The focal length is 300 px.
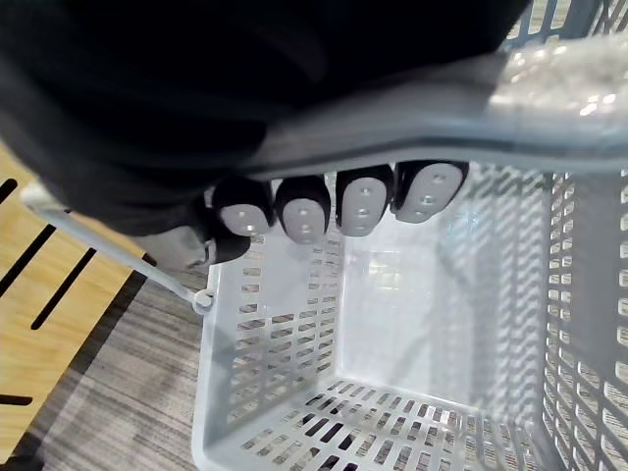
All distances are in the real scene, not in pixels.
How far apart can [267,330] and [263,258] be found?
65mm

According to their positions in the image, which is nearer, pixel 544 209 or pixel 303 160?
pixel 303 160

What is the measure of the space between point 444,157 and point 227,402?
24.0 centimetres

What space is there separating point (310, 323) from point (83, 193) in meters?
0.274

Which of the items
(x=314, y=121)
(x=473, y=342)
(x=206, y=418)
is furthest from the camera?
(x=473, y=342)

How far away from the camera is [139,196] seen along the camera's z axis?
0.202 feet

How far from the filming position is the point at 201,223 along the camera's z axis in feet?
0.269

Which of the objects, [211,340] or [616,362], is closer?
[616,362]

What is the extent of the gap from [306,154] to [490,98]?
0.121 feet

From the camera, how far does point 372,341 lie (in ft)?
1.131

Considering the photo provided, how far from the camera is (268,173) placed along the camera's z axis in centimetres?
7.3

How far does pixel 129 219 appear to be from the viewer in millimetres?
69

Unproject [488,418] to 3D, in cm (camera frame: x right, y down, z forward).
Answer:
(17.2, 16.3, 28.1)

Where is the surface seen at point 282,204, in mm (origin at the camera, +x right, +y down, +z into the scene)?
(-7, -11, 80)

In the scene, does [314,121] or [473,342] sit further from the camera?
[473,342]

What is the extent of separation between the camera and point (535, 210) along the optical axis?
0.930ft

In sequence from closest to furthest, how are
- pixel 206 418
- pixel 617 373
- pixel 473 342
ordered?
pixel 617 373 → pixel 206 418 → pixel 473 342

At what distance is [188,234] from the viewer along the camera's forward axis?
3.20 inches

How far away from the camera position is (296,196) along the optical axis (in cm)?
7.8

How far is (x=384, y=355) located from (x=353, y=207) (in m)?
0.297

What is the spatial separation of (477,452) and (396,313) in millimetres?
137

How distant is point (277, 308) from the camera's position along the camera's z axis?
27.3cm

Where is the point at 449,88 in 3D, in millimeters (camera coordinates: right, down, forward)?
(26, -28, 53)
